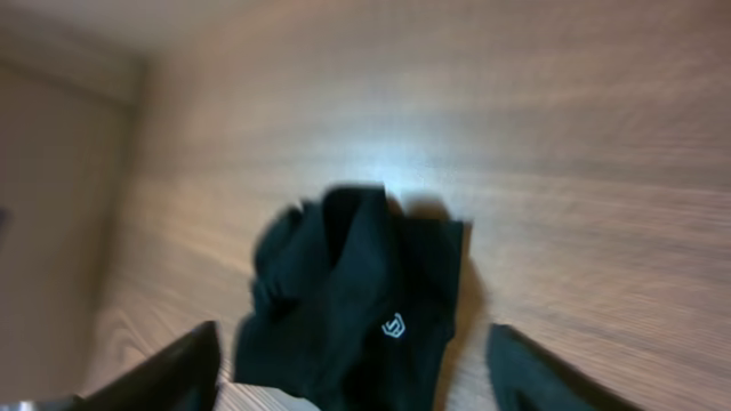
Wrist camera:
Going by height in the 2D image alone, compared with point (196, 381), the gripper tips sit higher.
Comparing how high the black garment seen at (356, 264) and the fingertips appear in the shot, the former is higher.
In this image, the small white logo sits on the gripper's right.
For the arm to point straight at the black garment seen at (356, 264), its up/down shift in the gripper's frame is 3.4in down.
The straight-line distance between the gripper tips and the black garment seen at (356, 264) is 7.4in.
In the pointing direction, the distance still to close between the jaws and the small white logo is 5.2in.
